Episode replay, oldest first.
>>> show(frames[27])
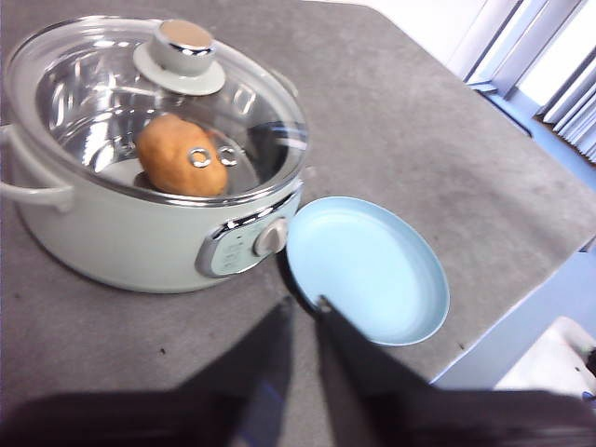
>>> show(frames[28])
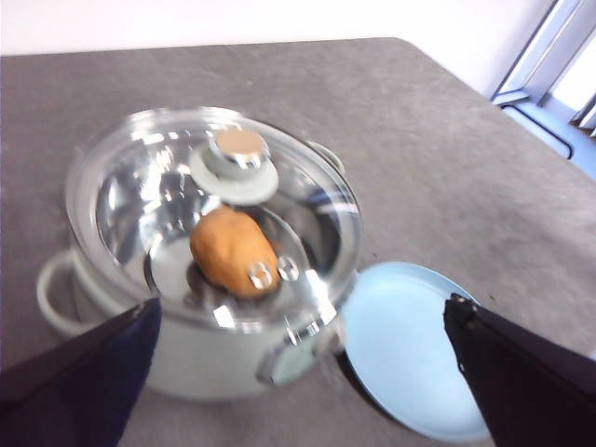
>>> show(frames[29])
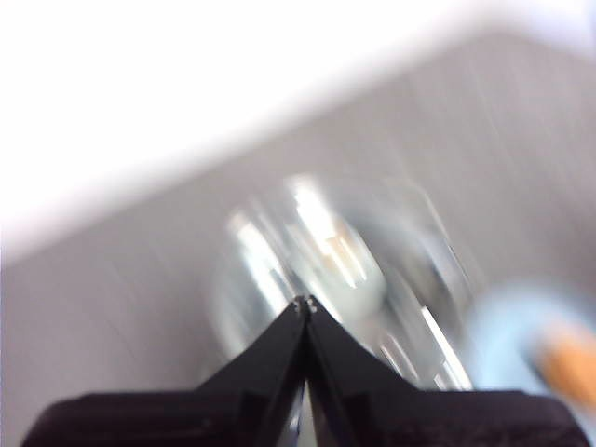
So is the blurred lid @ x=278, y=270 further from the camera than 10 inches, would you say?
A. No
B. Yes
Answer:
B. Yes
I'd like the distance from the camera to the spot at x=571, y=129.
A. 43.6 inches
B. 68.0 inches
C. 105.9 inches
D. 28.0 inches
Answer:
D. 28.0 inches
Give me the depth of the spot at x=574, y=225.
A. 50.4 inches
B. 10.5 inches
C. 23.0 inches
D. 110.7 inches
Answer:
C. 23.0 inches
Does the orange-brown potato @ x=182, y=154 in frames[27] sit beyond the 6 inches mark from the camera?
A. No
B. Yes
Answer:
B. Yes
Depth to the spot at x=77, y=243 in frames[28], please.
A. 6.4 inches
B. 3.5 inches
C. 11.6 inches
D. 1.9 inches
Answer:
C. 11.6 inches
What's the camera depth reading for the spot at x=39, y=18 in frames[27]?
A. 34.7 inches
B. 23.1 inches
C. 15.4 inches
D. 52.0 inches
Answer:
B. 23.1 inches
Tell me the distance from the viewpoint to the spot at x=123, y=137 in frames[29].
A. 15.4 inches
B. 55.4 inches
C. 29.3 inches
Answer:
C. 29.3 inches
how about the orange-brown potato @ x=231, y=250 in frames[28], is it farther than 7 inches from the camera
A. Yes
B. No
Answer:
A. Yes
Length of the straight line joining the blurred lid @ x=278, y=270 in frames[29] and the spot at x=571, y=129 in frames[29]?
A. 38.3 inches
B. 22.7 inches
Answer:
B. 22.7 inches
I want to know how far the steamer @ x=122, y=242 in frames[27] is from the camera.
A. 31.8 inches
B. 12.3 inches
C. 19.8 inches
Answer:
B. 12.3 inches
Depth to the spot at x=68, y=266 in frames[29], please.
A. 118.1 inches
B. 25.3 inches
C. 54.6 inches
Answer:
B. 25.3 inches
